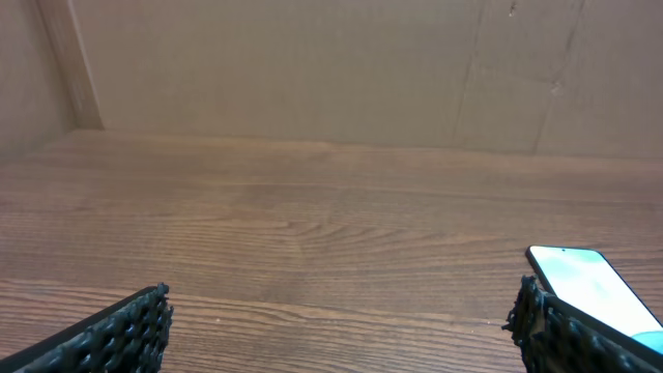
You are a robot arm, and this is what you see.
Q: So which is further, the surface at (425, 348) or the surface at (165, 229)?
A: The surface at (165, 229).
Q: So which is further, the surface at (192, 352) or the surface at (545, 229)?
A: The surface at (545, 229).
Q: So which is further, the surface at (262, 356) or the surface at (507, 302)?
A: The surface at (507, 302).
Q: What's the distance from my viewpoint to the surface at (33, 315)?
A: Somewhere near 28 cm.
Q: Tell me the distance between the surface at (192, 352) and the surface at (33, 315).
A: About 15 cm.
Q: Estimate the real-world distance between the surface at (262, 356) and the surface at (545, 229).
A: roughly 35 cm
